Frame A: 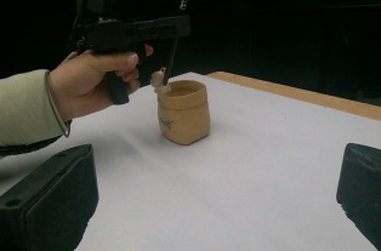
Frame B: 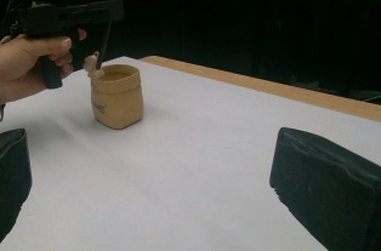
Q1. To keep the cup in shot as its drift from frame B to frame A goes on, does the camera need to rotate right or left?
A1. Right.

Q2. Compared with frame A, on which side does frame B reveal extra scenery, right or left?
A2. Right.

